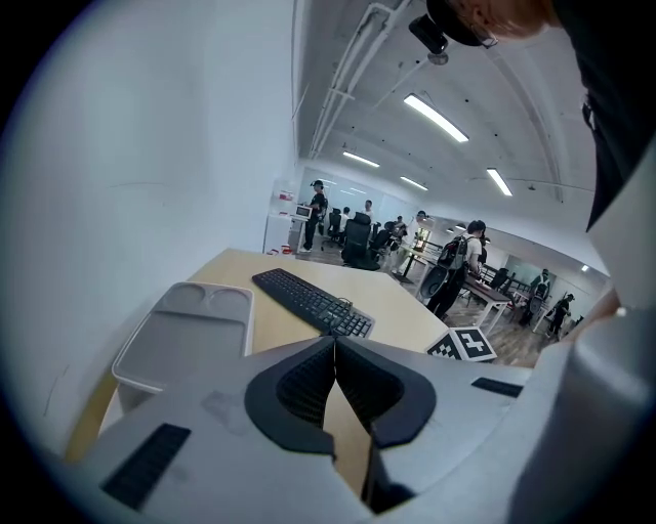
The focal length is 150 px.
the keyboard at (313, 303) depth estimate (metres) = 0.47
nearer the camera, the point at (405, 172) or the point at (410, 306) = point at (410, 306)
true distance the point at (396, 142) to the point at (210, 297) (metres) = 5.29
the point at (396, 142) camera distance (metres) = 3.59
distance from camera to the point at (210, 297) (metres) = 0.27
